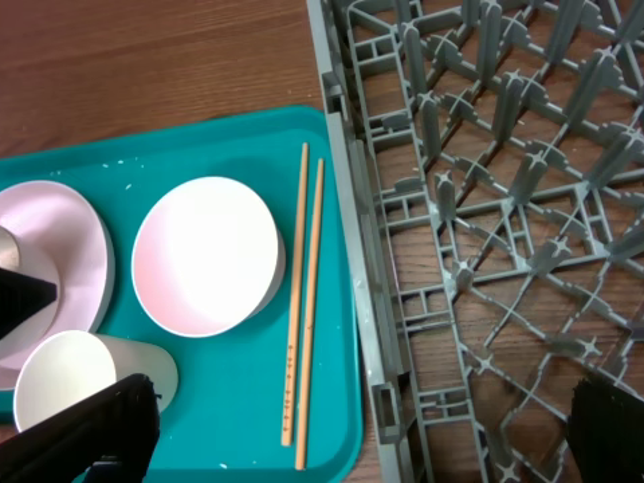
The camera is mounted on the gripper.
Operator: How far is the dish rack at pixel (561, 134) from the end of the gripper fingers, in millimetres?
Robot: 291 mm.
Operator: Operator question: is the pale round plate at pixel (39, 208) on the right of the gripper?
Robot: No.
Operator: Would the hand remain short of the pale round plate at pixel (39, 208) following a 460 mm forward move along its axis?
Robot: No.
